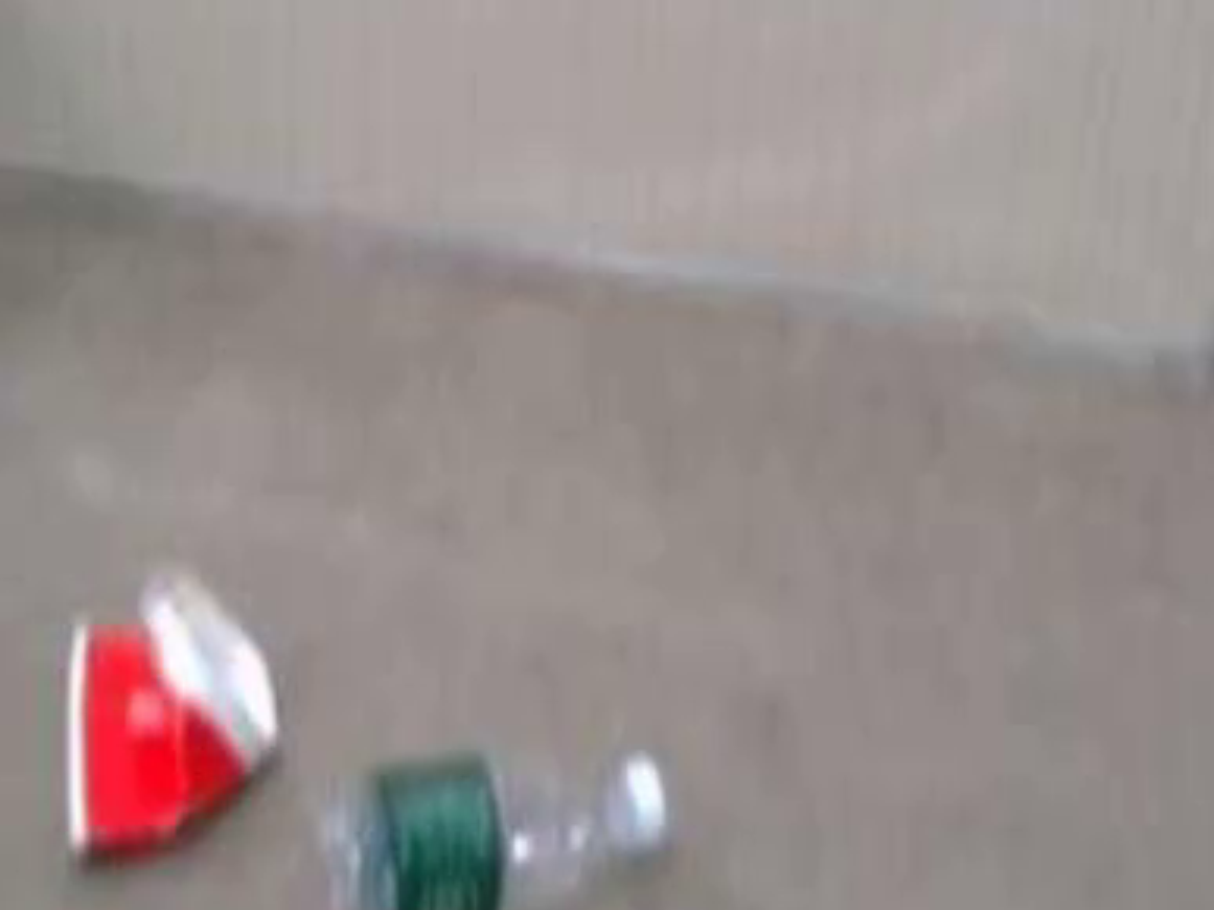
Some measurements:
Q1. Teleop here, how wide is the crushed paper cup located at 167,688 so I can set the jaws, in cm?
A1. roughly 10.0 cm

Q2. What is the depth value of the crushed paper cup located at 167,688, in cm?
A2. The depth is 75.8 cm.

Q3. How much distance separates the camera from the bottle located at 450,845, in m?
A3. I'd say 0.634 m.

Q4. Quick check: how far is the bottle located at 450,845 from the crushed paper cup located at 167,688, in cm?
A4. About 19.1 cm, straight-line.

